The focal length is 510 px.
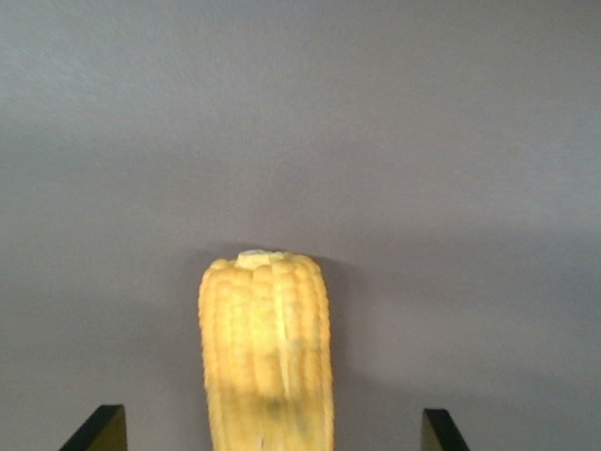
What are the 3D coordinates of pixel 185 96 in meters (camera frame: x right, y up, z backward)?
(-0.049, 0.055, -0.217)

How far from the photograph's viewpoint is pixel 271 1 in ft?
0.688

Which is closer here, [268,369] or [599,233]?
[268,369]

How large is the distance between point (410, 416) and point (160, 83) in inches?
7.30

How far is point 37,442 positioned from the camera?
0.801 feet

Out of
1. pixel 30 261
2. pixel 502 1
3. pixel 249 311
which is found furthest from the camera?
pixel 30 261

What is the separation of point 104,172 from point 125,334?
0.075 m

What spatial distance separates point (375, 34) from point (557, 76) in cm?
7.7

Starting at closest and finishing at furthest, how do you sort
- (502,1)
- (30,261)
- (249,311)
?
(249,311), (502,1), (30,261)

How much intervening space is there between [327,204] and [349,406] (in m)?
0.094

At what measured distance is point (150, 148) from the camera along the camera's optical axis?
22.1cm

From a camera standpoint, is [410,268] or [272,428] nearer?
[272,428]

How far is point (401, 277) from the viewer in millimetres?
220

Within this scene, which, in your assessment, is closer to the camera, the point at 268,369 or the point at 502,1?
the point at 268,369

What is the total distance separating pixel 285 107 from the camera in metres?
0.214

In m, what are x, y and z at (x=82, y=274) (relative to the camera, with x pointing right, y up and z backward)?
(-0.100, -0.023, -0.231)

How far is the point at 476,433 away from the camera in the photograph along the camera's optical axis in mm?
227

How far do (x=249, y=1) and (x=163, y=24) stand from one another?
0.037m

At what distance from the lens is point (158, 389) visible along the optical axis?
0.236 m

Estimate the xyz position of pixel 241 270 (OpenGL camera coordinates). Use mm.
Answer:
(-22, -17, -188)

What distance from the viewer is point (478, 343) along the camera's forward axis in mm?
222

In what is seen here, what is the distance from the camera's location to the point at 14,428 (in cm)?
24.4

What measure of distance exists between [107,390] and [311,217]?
12.8 cm
